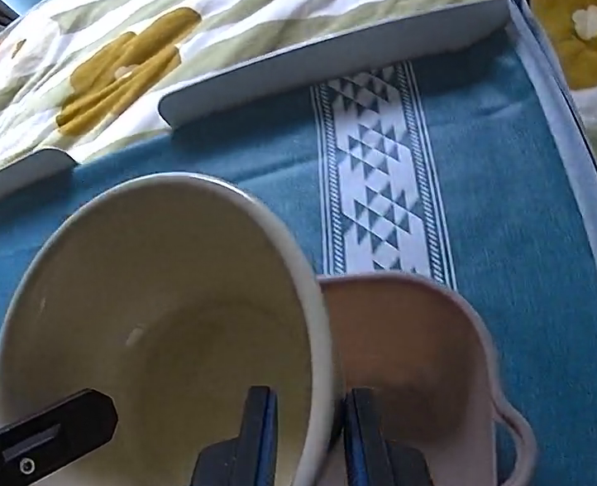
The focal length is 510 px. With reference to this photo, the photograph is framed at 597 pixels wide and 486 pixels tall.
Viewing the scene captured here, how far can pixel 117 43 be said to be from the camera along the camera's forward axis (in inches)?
33.13

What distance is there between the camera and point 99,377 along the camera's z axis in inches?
6.37

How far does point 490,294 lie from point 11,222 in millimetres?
418

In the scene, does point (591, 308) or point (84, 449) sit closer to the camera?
point (84, 449)

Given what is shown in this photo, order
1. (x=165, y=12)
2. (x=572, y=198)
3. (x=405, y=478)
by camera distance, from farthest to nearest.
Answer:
1. (x=165, y=12)
2. (x=572, y=198)
3. (x=405, y=478)

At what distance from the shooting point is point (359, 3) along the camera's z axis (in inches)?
26.17

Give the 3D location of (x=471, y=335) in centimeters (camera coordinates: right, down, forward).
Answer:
(6.3, 3.3, 17.5)

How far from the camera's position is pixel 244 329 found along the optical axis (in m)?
0.161

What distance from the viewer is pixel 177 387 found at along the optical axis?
0.548 feet

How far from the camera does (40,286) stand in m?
0.149

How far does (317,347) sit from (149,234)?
72 mm

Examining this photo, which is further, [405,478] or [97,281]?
[97,281]

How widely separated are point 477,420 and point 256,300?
0.092m

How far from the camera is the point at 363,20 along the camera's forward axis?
64.7cm

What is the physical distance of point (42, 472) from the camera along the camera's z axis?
0.118m

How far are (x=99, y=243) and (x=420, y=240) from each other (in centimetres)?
17.3

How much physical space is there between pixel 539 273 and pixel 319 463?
184 mm

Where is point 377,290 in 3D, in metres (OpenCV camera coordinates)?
(0.031, 0.019, 0.199)

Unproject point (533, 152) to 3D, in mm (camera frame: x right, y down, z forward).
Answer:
(131, -52, 260)

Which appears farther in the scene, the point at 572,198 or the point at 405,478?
the point at 572,198

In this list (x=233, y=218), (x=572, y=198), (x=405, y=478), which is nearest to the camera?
(x=405, y=478)

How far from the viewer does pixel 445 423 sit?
0.689 feet

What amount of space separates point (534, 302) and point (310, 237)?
131mm
